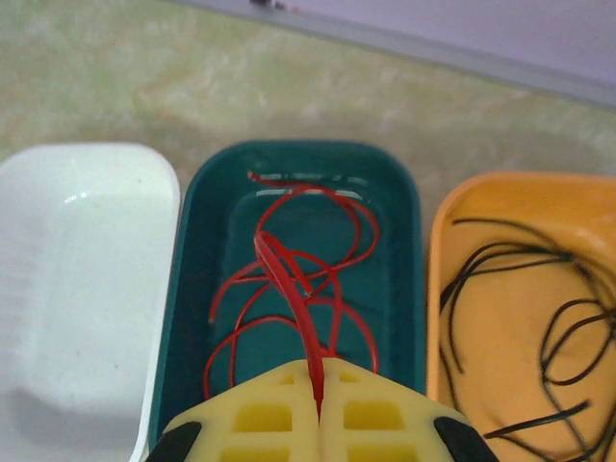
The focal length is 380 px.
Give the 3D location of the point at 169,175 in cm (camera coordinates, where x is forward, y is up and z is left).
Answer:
(27.5, 4.1, 10.3)

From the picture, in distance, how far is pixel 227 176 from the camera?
0.29 meters

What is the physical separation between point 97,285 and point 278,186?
17.7cm

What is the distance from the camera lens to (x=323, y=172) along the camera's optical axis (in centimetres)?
30.0

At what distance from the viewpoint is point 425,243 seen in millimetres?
291

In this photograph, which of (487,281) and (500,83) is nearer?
(487,281)

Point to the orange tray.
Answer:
(438, 289)

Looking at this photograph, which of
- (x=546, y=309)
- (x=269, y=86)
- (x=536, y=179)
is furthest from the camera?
(x=269, y=86)

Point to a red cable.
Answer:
[289, 279]

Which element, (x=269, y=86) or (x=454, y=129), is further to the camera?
(x=269, y=86)

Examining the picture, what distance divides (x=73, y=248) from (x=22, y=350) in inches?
3.57

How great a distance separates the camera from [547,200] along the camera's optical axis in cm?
27.1

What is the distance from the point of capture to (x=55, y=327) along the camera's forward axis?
31.3cm

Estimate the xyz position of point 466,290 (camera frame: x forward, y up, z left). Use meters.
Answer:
(0.291, -0.046, -0.121)

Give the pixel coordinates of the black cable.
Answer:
(501, 255)

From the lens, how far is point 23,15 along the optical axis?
1.373 feet

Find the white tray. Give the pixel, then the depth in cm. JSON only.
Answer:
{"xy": [77, 289], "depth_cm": 32.0}

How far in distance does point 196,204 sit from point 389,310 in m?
0.17

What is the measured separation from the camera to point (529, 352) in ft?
0.90

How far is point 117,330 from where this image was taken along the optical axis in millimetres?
308

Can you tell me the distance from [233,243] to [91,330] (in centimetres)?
13.8

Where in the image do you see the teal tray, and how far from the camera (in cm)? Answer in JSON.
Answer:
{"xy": [192, 289], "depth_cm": 27.0}
